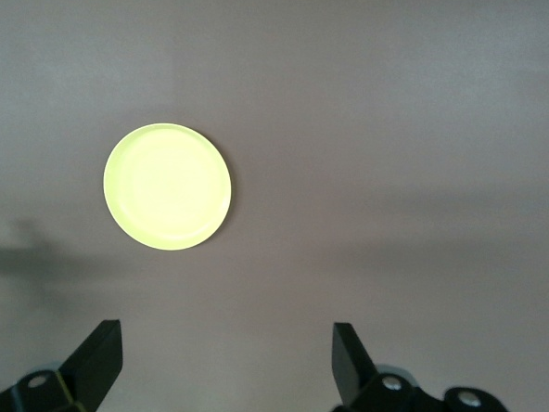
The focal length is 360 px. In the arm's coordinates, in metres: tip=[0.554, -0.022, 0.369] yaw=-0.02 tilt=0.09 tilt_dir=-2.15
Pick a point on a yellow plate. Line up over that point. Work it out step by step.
Yellow plate: pixel (166, 175)
Going straight down, the gripper lands at: (256, 193)
Offset right in the picture ~ -0.131 m
Offset up in the picture ~ 0.027 m
Picture right, in the arm's axes = (cos(yaw), sin(yaw)) = (cos(-0.02), sin(-0.02)) = (1.000, -0.020)
Picture up, in the arm's axes = (-sin(yaw), cos(yaw)) = (0.020, 1.000)
Move = offset right * picture right + offset up * picture up = -0.131 * (1.000, -0.020) + 0.027 * (0.020, 1.000) = (-0.130, 0.030) m
New position = tip + move = (0.554, -0.022) + (-0.130, 0.030) = (0.424, 0.008) m
Distance to move = sqrt((-0.130)**2 + 0.030**2) = 0.133 m
Lined up to begin with (within 0.02 m)? 0.133 >= 0.02, so no
